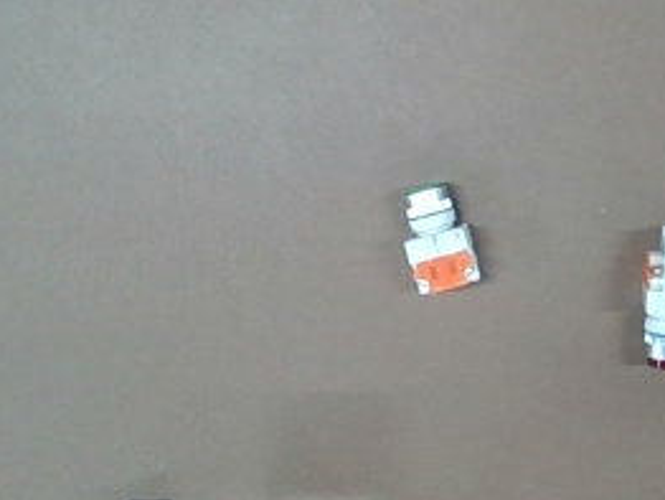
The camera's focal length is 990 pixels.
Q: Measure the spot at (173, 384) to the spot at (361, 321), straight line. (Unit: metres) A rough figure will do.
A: 0.13 metres.
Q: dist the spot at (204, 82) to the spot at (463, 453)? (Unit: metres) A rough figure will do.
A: 0.28 metres.
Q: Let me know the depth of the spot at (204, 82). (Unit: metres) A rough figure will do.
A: 0.63 metres.
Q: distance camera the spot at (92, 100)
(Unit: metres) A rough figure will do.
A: 0.65 metres.
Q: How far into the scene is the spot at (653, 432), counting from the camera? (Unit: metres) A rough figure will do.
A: 0.59 metres.
